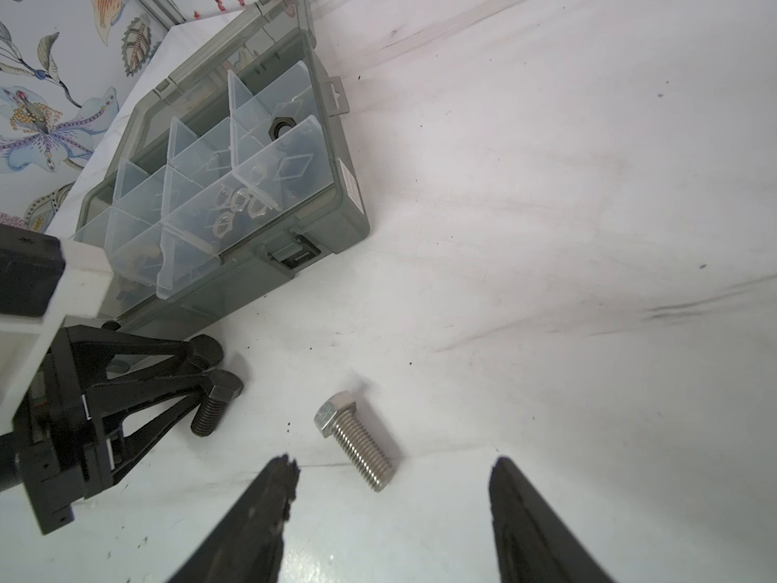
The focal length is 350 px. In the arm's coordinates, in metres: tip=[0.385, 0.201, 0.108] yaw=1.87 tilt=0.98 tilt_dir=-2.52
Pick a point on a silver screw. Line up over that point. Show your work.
Silver screw: at (354, 441)
Going straight down, the gripper lands at: (463, 465)
Error right in the picture ≈ -0.054 m
Error up in the picture ≈ 0.010 m
Picture right, in the arm's axes = (cos(yaw), sin(yaw)) = (cos(1.87), sin(1.87)) = (-0.295, 0.956)
Picture up, in the arm's axes = (-sin(yaw), cos(yaw)) = (-0.956, -0.295)
Move = error right × picture right + error up × picture up = -0.054 × (-0.295, 0.956) + 0.010 × (-0.956, -0.295) = (0.006, -0.055) m
Goal = tip + move = (0.385, 0.201) + (0.006, -0.055) = (0.391, 0.146) m
Distance to move = √(0.006² + (-0.055)²) = 0.055 m
Already lined up (within 0.02 m)? 0.055 ≥ 0.02, so no
